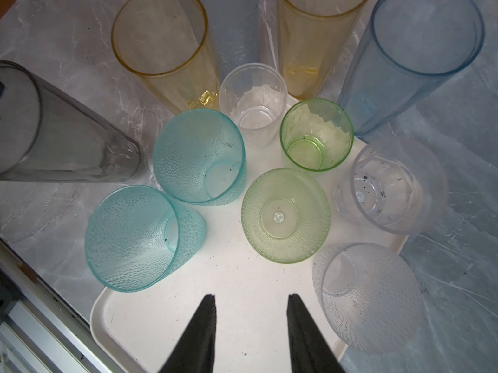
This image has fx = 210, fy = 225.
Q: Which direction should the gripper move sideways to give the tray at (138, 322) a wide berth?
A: right
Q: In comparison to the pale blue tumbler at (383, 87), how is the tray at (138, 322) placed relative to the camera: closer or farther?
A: farther
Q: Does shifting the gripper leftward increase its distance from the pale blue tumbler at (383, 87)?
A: yes
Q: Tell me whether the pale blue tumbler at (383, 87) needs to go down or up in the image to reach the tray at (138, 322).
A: down
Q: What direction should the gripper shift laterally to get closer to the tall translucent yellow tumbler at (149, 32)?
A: left
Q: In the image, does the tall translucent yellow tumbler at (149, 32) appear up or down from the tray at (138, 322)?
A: up
